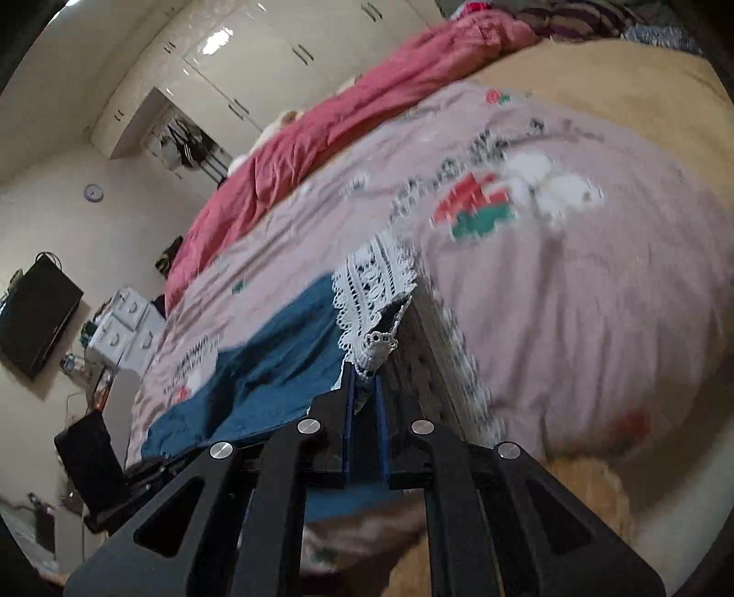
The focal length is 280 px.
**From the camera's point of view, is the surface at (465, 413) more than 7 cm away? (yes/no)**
Yes

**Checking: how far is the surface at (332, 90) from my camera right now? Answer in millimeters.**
Roughly 2065 mm.

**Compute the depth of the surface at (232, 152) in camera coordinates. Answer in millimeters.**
That's 2272 mm.

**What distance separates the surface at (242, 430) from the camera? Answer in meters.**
It's about 0.233 m away.

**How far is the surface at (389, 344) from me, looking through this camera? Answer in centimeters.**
11.9 cm from the camera.

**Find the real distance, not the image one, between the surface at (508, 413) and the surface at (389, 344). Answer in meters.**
About 0.084 m, straight-line.

